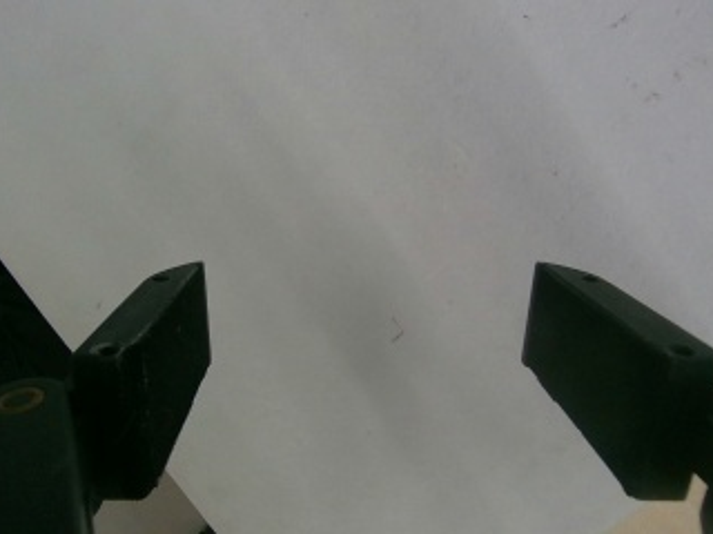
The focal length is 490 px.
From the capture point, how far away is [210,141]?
0.169 meters

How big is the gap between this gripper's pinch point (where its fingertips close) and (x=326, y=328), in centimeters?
6.5

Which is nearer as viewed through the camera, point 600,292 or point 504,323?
point 600,292

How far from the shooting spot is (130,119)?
16.8 cm

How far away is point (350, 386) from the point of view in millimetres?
176

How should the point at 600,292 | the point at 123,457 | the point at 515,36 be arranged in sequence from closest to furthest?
the point at 123,457 → the point at 600,292 → the point at 515,36

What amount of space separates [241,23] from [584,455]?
0.642 feet

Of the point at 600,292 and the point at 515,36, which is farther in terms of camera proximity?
the point at 515,36

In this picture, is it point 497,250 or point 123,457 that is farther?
point 497,250

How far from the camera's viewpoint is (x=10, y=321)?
26.9cm

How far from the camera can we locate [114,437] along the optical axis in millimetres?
66

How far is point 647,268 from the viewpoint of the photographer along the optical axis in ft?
0.571

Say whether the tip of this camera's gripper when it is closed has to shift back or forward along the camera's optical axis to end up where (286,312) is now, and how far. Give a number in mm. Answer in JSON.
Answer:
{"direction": "forward", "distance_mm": 61}

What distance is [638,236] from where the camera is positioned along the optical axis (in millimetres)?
173

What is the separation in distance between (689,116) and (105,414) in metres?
0.194

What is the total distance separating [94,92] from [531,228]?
0.532ft

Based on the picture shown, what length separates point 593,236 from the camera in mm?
173

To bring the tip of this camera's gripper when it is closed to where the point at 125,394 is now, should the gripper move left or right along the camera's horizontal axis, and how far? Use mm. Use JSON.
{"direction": "left", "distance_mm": 33}

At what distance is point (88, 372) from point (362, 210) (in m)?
0.119

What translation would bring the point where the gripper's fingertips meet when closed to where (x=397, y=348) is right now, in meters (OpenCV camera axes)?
(0.014, 0.023, 0.062)

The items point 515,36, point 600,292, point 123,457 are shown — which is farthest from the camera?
point 515,36

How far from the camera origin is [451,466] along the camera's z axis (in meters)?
0.178

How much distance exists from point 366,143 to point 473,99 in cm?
3.9

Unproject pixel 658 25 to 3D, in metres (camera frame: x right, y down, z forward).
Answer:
(0.100, -0.081, 0.168)

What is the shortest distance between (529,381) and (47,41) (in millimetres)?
211

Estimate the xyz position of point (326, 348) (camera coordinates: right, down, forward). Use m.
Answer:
(-0.011, 0.029, 0.175)

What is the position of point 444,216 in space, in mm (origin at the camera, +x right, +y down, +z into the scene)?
(30, -18, 172)
